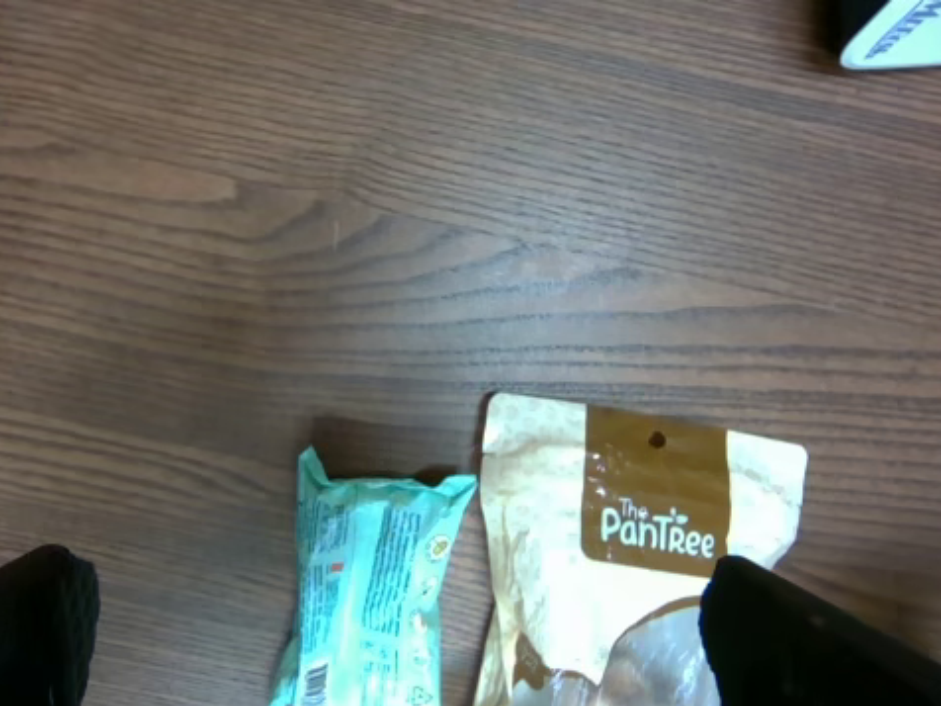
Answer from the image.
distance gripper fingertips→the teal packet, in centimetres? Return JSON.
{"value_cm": 17.6}

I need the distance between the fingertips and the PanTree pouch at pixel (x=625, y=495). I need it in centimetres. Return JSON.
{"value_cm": 20.7}

